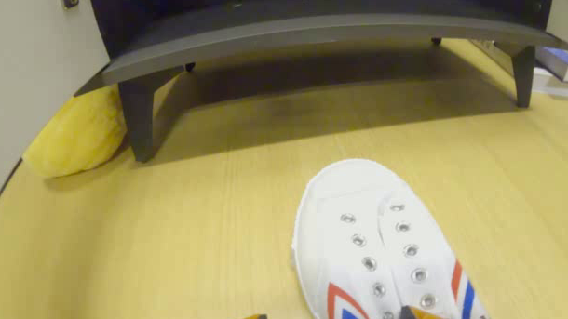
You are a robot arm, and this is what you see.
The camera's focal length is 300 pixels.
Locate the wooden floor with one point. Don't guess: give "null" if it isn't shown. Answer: [182, 233]
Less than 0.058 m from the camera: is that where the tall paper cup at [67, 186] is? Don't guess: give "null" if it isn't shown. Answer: null
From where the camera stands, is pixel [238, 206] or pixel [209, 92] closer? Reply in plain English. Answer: Looking at pixel [238, 206] and pixel [209, 92], the camera sits closer to pixel [238, 206].
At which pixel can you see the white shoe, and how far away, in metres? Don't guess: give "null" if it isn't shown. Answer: [378, 271], 0.135 m
